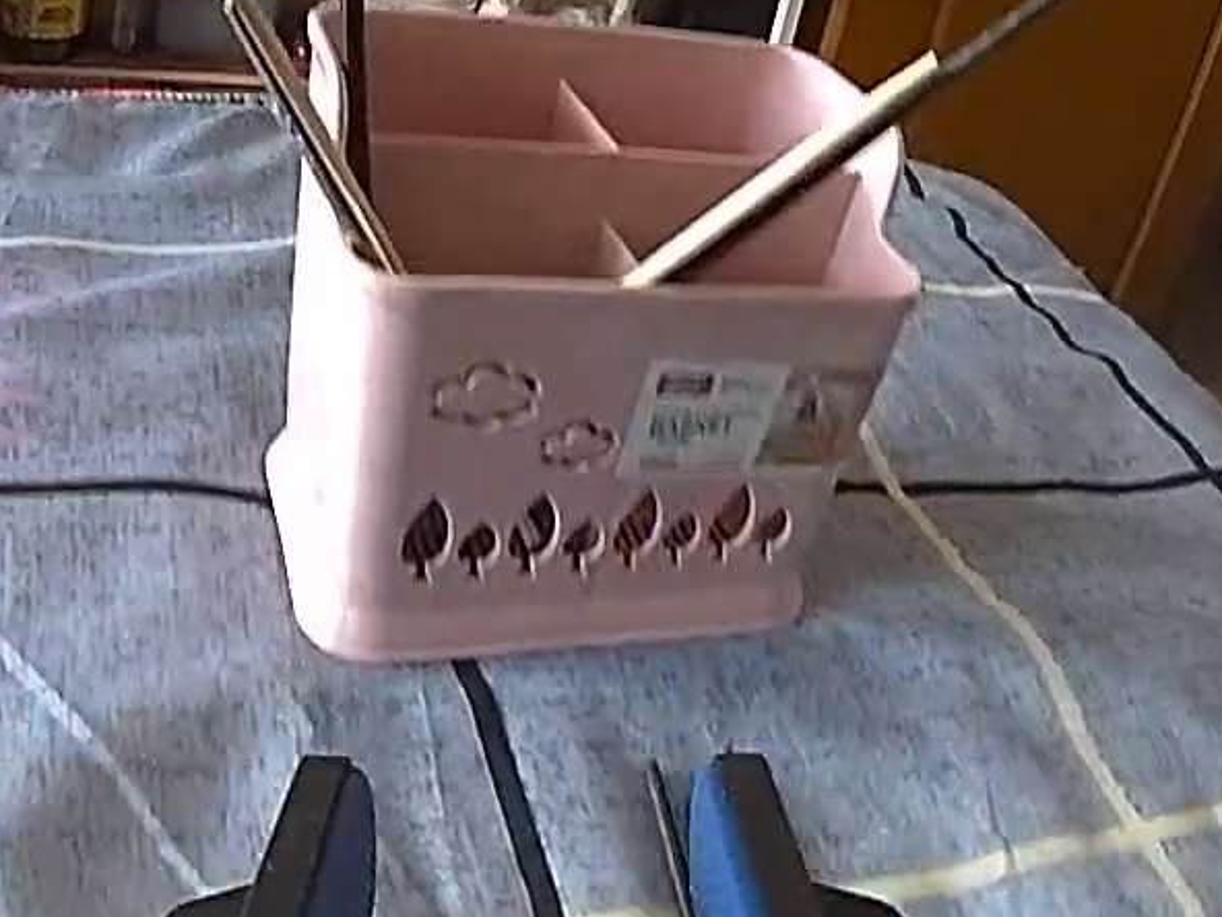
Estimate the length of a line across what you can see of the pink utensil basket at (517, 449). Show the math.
Physical size ~ 17.4 cm
Edge pixels: (568, 646), (624, 29)
Apparent size = sqrt((624 - 568)**2 + (646 - 29)**2) = 620 px
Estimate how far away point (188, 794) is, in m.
0.276
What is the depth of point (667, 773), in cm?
31.1
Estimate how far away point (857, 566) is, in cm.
39.2
